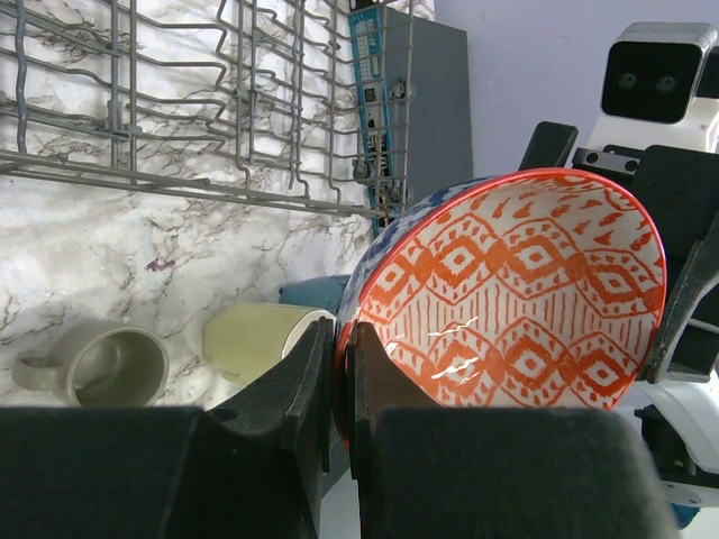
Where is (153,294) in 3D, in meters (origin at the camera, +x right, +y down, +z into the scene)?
(-0.173, 0.016, 0.361)

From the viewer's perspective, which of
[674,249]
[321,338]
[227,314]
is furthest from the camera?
[227,314]

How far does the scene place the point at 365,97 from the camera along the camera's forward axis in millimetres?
565

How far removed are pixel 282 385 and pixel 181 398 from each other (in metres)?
0.348

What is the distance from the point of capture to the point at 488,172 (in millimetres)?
815

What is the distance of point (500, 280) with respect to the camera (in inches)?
7.16

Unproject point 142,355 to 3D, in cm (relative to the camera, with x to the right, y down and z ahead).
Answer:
(-16.3, 5.9, 32.2)

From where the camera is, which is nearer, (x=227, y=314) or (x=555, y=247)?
(x=555, y=247)

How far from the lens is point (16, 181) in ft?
0.913

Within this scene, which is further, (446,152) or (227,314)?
(446,152)

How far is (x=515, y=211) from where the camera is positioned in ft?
0.521

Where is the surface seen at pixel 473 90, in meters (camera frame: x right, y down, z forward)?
(0.197, -0.330, 0.784)

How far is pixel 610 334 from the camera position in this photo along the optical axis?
0.554 ft

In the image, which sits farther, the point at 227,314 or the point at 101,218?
the point at 227,314

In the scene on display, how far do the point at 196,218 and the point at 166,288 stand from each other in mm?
66

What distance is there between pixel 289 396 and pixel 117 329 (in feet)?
0.830

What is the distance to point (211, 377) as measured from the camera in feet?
1.367

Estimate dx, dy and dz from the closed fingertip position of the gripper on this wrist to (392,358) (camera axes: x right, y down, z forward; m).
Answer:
(0.018, 0.015, 0.027)

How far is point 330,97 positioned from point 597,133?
0.350 m

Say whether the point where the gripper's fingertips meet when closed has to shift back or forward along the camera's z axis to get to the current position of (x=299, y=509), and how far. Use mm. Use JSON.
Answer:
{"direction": "back", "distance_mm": 80}

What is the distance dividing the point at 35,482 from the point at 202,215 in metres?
0.391

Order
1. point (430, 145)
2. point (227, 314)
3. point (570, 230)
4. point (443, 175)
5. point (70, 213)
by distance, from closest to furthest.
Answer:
point (570, 230) < point (70, 213) < point (227, 314) < point (430, 145) < point (443, 175)

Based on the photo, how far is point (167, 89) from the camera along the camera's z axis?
1.169 feet

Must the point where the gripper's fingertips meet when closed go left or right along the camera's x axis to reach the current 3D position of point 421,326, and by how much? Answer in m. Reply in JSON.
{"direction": "right", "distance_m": 0.031}

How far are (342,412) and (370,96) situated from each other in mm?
511

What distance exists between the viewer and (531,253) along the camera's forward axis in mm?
174

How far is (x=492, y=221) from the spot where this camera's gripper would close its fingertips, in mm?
68
